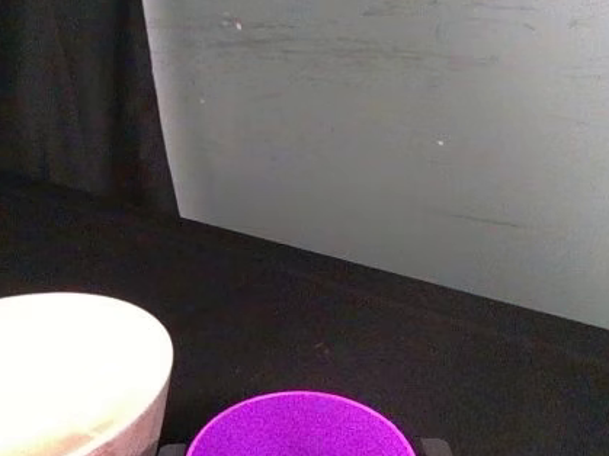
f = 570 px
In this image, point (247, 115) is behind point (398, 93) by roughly 15 cm.
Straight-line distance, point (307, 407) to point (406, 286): 29 cm.
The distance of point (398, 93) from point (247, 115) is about 25 cm.
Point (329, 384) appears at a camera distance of 33 cm.
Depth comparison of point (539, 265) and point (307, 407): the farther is point (539, 265).
